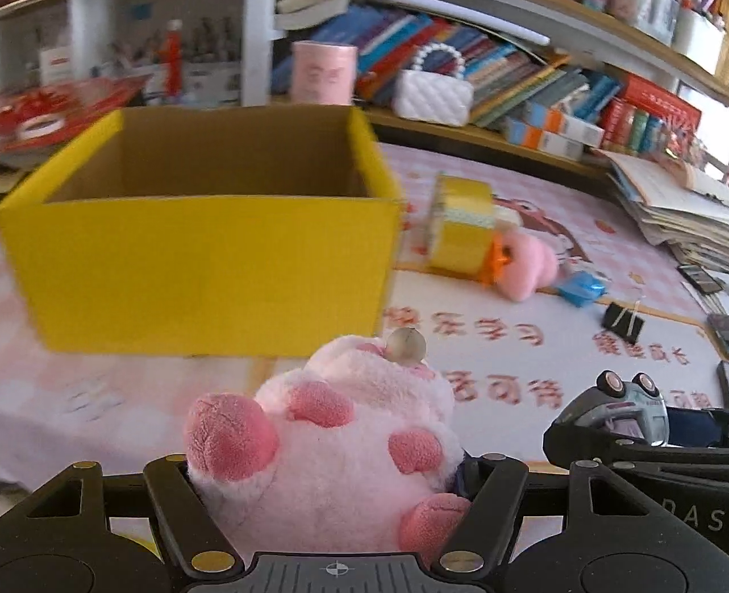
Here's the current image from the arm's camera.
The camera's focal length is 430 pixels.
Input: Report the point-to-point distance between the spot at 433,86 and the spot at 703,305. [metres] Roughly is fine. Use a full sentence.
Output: From the spot at 433,86 to the spot at 703,305 it is 0.53 meters.
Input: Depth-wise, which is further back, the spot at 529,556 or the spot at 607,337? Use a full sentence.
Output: Of the spot at 529,556 and the spot at 607,337, the more remote from the camera is the spot at 607,337.
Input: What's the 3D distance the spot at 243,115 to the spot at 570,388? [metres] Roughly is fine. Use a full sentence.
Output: Taking depth into account, the spot at 243,115 and the spot at 570,388 are 0.37 meters apart.
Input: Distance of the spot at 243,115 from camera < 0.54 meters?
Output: yes
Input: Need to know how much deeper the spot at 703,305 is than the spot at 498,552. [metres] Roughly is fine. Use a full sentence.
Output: The distance from the camera to the spot at 703,305 minus the distance to the spot at 498,552 comes out to 0.39 meters.
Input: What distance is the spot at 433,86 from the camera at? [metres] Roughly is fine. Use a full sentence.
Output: The spot at 433,86 lies at roughly 0.63 meters from the camera.
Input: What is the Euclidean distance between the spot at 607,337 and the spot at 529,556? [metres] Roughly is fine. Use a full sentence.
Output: The vector from the spot at 607,337 to the spot at 529,556 has a length of 0.36 meters.
